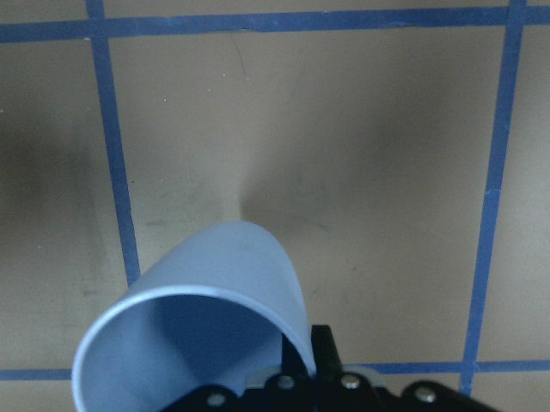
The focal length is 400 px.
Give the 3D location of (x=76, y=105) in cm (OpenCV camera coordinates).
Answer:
(-12.1, -5.8, 23.5)

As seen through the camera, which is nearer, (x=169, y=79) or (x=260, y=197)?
(x=169, y=79)

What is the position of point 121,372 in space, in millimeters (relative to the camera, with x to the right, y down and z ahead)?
(-59, 63, 147)

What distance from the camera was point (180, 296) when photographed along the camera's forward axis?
19.7 cm

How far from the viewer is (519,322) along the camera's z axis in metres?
0.279

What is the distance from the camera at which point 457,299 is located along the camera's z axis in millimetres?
274

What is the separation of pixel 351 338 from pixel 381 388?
0.562ft

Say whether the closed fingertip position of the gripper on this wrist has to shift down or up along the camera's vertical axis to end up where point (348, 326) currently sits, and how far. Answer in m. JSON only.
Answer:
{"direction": "down", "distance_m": 0.027}

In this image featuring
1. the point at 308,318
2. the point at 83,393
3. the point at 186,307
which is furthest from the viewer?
the point at 308,318

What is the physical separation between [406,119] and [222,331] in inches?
6.26

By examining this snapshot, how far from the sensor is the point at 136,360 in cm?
15.6

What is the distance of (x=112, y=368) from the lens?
14.3 cm

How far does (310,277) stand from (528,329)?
0.528 feet

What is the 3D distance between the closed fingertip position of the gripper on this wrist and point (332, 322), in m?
0.125

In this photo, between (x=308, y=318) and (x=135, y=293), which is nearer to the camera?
(x=135, y=293)

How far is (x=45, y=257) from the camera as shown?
0.873ft

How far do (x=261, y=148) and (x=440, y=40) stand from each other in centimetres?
11.9

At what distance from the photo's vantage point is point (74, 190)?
9.90 inches

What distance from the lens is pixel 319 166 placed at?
0.246 metres

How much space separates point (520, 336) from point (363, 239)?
13.8 cm

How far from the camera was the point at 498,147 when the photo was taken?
24.1 cm

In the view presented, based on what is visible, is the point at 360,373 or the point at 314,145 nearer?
the point at 360,373

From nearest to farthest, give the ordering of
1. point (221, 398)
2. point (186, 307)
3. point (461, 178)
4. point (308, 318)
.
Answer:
point (221, 398) → point (186, 307) → point (461, 178) → point (308, 318)

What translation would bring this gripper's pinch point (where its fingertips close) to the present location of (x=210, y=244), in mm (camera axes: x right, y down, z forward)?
(-40, -43, 3)

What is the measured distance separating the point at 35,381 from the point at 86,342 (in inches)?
9.17

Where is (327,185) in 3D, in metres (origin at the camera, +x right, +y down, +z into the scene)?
(0.030, -0.011, 0.250)

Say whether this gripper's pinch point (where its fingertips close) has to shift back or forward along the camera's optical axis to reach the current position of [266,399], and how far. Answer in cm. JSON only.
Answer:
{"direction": "back", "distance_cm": 5.2}
